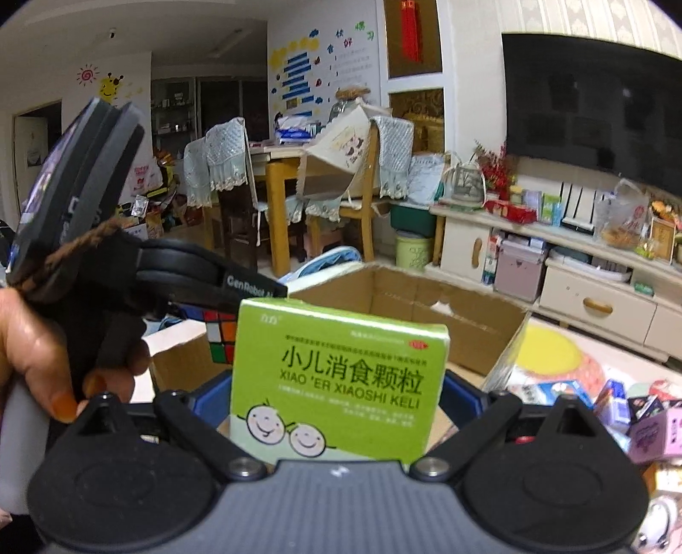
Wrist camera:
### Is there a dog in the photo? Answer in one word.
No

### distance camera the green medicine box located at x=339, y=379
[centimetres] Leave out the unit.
10.0

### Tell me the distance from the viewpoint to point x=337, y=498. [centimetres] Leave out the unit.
4.8

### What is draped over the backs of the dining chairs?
Light-coloured cloth covers

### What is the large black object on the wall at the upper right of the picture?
A flat-screen TV

